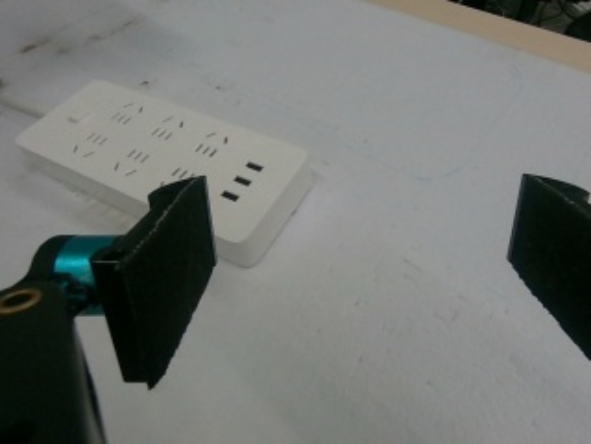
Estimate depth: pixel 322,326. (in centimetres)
23.2
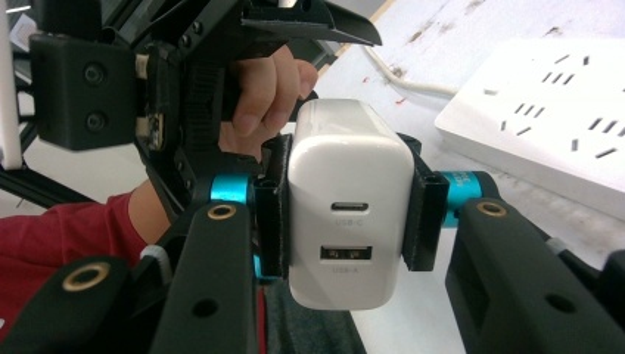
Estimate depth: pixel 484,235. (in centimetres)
6.8
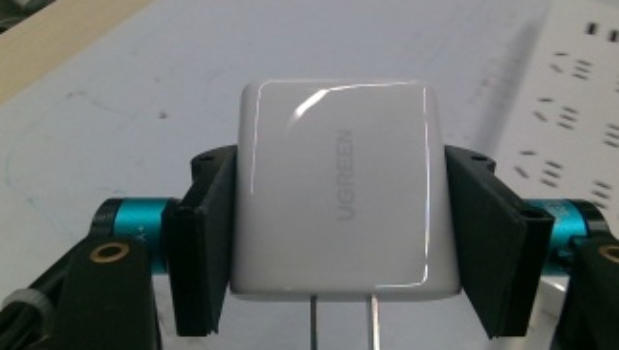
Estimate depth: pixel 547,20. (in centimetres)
27.9
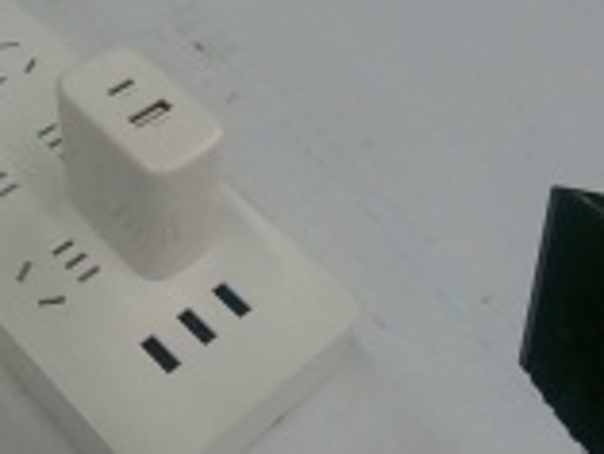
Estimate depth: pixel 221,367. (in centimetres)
23.1
